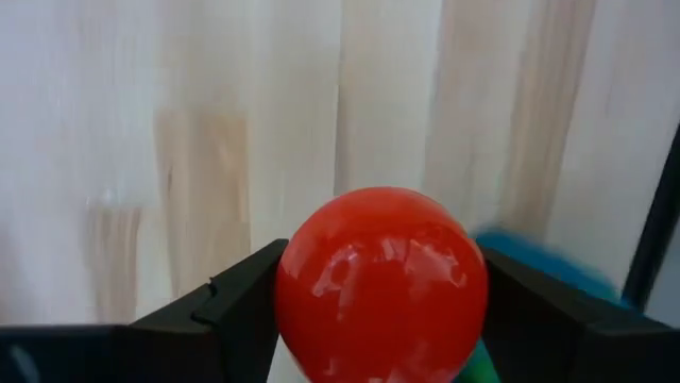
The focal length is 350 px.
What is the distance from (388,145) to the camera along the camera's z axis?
20.8 centimetres

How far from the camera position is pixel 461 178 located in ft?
0.72

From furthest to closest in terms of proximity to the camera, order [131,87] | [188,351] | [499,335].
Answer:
[131,87], [499,335], [188,351]

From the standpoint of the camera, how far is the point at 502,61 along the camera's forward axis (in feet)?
0.66

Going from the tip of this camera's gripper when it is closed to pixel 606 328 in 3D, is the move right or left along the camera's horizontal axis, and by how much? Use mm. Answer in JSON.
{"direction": "right", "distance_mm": 33}

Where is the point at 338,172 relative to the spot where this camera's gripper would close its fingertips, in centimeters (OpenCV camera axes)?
(-1.3, -3.2, 9.9)

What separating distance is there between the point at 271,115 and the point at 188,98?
0.147ft

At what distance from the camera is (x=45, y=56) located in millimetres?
172

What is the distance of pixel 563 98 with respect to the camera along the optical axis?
8.32 inches

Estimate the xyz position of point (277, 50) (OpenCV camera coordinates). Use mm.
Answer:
(-35, -78, 185)

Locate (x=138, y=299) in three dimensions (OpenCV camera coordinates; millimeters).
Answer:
(-129, 66, 216)

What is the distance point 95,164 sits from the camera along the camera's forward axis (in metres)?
0.19

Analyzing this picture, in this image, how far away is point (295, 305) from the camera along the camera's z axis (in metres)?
0.08

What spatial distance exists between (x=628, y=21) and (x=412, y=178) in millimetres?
152

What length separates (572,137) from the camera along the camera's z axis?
0.22 metres

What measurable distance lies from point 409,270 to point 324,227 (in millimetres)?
21

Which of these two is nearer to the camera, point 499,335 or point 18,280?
point 499,335

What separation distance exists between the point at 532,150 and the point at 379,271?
19.0 centimetres

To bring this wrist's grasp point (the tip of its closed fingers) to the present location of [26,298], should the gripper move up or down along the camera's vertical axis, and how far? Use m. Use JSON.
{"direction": "down", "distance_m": 0.043}

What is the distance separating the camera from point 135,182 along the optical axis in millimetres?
195

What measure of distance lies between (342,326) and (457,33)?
18.1 cm

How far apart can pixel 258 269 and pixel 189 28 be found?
0.15 meters

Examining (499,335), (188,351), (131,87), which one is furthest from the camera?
(131,87)

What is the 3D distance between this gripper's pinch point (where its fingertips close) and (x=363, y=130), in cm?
11.0

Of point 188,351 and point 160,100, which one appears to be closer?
point 188,351

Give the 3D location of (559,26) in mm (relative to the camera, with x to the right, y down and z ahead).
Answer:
(125, -98, 197)
